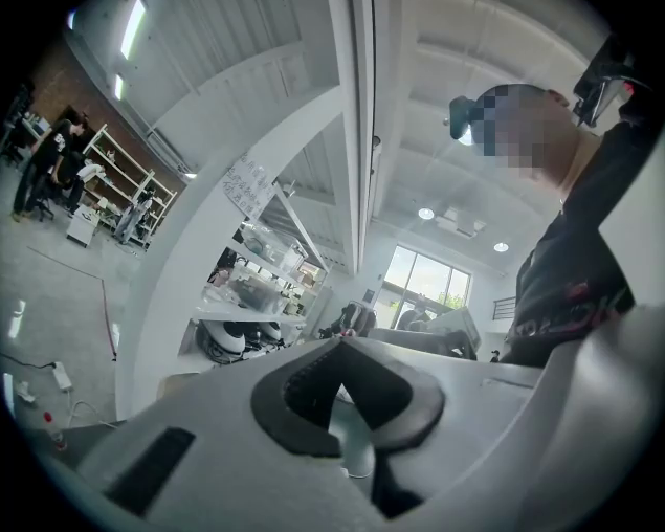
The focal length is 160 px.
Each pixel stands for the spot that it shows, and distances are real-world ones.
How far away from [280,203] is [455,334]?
1178 millimetres

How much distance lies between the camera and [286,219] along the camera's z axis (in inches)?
51.25

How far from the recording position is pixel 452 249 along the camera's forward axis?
5480mm

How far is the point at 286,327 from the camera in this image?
77.92 inches

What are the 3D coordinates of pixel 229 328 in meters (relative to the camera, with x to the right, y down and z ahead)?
(-0.800, 0.490, 1.071)

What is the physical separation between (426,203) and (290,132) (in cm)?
546.9

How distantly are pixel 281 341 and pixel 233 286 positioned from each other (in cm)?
85.7

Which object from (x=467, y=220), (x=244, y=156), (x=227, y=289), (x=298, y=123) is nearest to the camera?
(x=244, y=156)

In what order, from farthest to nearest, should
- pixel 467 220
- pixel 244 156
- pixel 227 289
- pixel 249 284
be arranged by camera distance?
pixel 467 220
pixel 249 284
pixel 227 289
pixel 244 156

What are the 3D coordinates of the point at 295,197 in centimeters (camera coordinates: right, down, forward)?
(-70.3, -131.1, 283.8)

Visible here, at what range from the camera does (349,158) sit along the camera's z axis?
4.873ft

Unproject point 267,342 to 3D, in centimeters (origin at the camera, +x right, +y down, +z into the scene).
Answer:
(-70.6, 84.1, 156.4)

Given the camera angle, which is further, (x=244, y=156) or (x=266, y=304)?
(x=266, y=304)

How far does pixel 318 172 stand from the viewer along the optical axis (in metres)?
2.215

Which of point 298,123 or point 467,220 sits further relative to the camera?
point 467,220

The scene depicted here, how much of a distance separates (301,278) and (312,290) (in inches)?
20.34

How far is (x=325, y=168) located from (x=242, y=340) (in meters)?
2.334

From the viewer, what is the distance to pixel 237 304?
3.973 ft

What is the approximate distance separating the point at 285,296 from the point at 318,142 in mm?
1886

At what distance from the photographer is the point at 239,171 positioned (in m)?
0.541

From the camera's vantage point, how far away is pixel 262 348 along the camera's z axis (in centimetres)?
144.9

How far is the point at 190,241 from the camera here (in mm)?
472

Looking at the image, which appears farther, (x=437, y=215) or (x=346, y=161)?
(x=437, y=215)
